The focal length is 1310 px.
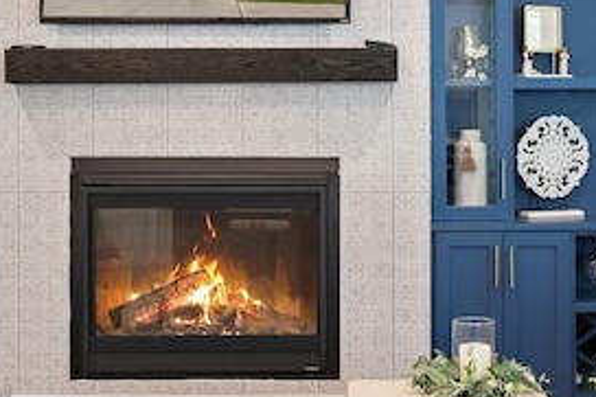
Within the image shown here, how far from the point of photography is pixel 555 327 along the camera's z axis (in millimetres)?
5490

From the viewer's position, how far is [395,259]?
5411 millimetres

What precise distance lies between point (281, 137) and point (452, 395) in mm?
1813

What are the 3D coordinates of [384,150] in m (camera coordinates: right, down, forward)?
(0.36, -0.20, 5.39)

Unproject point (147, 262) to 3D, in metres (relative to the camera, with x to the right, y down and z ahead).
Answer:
(-0.62, 0.26, 5.49)

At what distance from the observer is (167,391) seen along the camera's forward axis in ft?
17.9

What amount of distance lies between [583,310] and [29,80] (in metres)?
2.47

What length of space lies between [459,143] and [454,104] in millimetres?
169

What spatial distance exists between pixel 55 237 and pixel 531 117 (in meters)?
2.15

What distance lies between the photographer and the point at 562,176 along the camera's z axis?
19.1ft

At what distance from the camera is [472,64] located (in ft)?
18.3

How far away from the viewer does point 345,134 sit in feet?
17.7

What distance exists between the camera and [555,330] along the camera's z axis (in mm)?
5495

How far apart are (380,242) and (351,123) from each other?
499 millimetres

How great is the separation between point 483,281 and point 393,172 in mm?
597

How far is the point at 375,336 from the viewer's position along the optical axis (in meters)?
5.42

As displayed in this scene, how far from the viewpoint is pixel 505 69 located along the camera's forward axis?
552 centimetres

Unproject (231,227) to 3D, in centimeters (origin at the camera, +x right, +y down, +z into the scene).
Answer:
(-28, 12, 548)
